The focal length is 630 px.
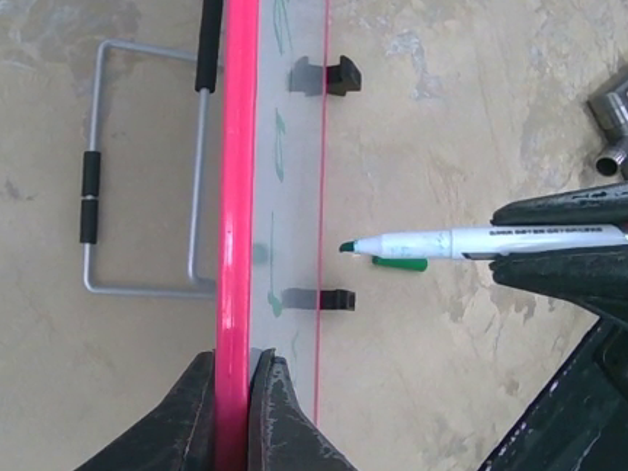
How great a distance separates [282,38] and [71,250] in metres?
0.255

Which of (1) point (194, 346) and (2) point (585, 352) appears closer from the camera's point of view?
(1) point (194, 346)

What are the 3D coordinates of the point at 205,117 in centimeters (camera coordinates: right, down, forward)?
(-7.0, -7.6, 40.1)

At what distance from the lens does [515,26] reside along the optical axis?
1.703 feet

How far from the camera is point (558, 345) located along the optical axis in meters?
0.522

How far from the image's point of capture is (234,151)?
11.8cm

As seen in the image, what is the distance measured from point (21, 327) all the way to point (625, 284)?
12.13 inches

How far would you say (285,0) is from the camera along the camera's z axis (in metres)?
0.159

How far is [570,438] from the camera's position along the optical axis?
51.3 cm

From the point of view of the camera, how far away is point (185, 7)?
1.314 ft

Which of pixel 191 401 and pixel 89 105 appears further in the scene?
pixel 89 105

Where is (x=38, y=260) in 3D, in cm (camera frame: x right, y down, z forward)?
(-16.1, 1.5, 35.3)

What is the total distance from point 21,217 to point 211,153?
0.123 m

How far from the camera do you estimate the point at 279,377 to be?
124mm

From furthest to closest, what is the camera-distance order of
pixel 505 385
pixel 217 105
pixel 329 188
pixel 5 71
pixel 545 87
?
1. pixel 545 87
2. pixel 505 385
3. pixel 329 188
4. pixel 217 105
5. pixel 5 71

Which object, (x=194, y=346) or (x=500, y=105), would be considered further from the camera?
(x=500, y=105)

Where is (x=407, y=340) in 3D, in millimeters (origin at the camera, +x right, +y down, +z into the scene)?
(68, 78, 460)

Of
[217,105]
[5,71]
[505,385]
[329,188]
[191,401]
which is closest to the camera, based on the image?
[191,401]

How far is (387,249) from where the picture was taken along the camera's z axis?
19.3 cm

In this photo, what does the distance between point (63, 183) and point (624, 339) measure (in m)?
0.466

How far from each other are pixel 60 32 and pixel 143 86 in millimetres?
56

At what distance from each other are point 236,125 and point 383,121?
354 mm

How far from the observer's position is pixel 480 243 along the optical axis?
185 mm
